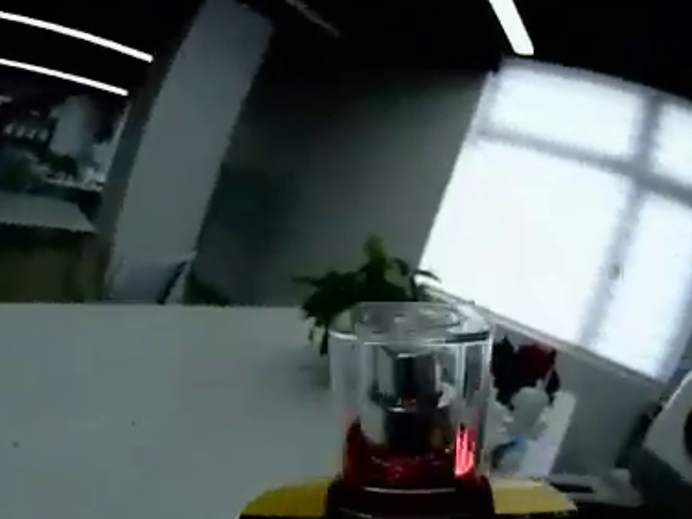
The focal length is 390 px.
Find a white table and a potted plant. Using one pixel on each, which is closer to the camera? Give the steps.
White table: at (100, 413), depth ≈ 51.4 cm
Potted plant: at (367, 280), depth ≈ 104.2 cm
Comparison: 51.4 < 104.2
Closer: white table
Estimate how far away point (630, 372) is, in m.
1.914
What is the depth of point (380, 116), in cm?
258.5
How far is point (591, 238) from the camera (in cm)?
203.1
